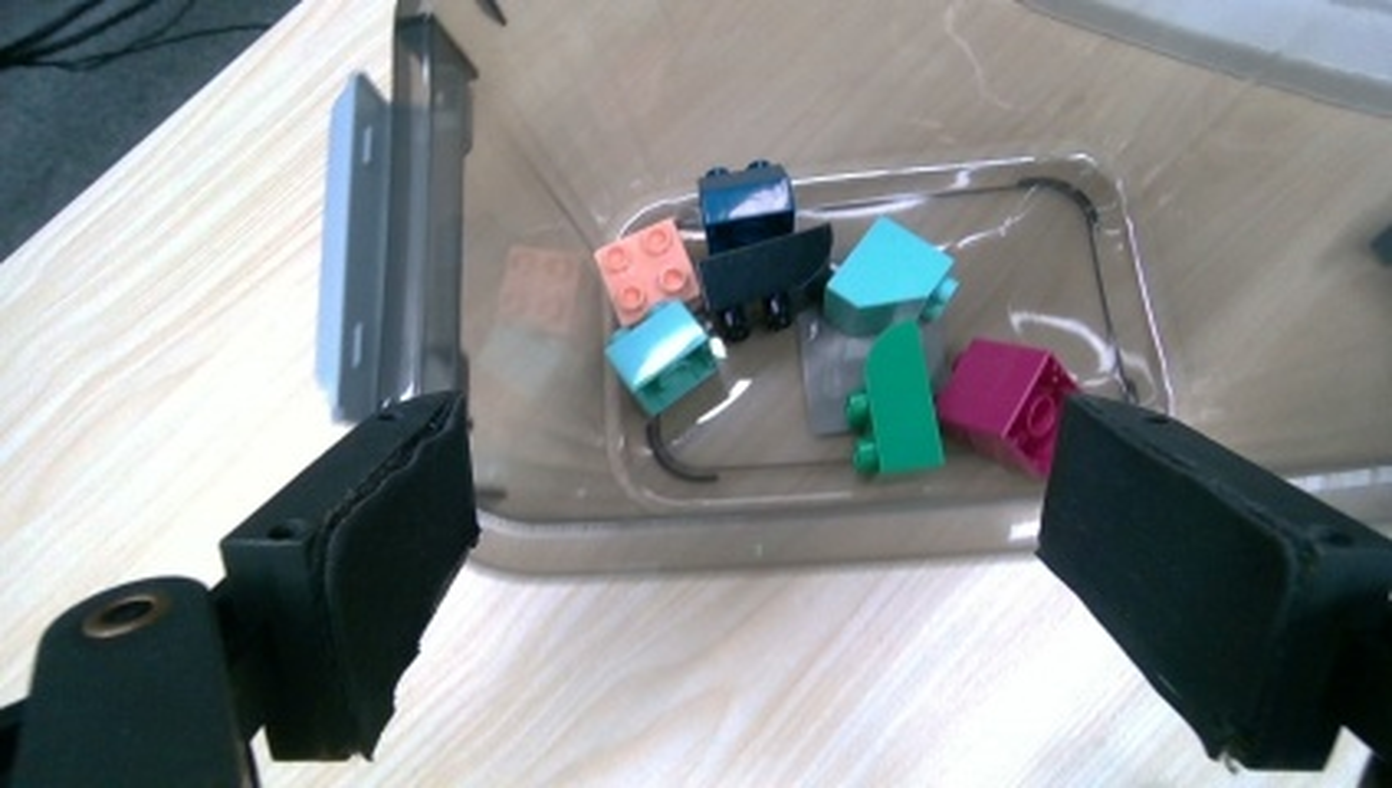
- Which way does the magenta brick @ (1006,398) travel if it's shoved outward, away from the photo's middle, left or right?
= right
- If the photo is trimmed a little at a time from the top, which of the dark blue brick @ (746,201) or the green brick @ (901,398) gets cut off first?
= the dark blue brick
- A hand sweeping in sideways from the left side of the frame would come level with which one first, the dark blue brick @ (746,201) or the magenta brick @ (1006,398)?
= the dark blue brick
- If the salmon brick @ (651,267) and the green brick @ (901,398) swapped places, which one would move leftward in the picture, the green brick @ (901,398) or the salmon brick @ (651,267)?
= the green brick
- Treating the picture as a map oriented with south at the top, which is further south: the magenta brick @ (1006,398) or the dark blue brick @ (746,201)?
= the dark blue brick
